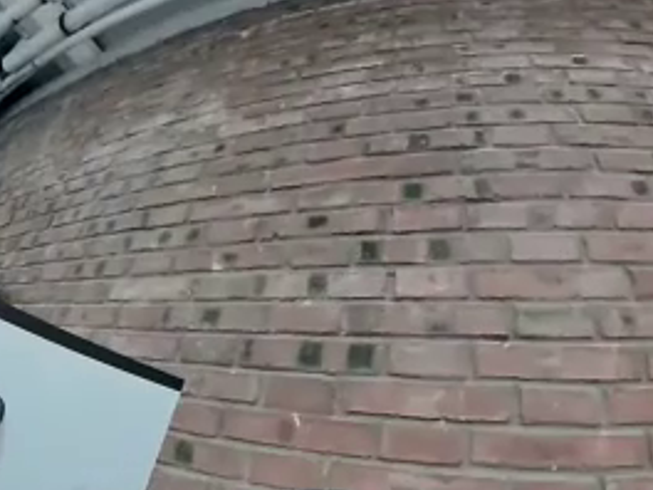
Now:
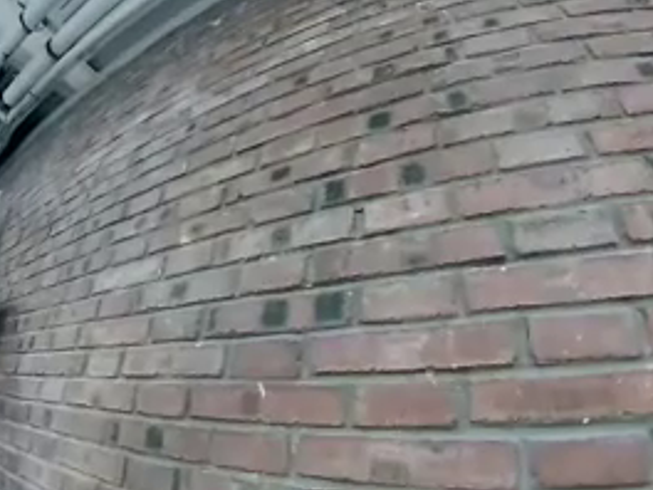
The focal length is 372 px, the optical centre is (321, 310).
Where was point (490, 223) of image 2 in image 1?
[499, 306]
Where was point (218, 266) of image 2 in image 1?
[253, 299]
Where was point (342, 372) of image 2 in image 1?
[370, 413]
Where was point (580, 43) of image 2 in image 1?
[589, 151]
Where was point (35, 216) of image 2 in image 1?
[32, 198]
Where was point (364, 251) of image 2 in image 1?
[394, 311]
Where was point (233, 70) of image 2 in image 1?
[266, 96]
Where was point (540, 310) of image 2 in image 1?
[530, 382]
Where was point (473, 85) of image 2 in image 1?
[496, 175]
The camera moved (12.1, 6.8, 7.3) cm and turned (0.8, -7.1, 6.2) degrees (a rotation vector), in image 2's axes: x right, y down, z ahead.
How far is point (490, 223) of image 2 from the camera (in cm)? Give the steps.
Same point in image 1: (499, 306)
Lens distortion: too large to triangulate
Estimated depth ≈ 39.2 cm
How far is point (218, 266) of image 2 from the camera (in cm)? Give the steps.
Same point in image 1: (253, 299)
Lens distortion: small
Without the rotation = (253, 299) rotated by (-0.8, 7.1, -6.2) degrees = (299, 309)
Disparity in x = 299 - 218 = 81 px
Pixels from centre = 299 - 321 = -22 px
Depth = (focal length * move right - pixels from centre * move ahead) / disparity = (372 * 12.1 - (-22) * 7.3) / 81 = (4501.2 - (-160.6)) / 81 = 4661.8 / 81 = 57.6 cm
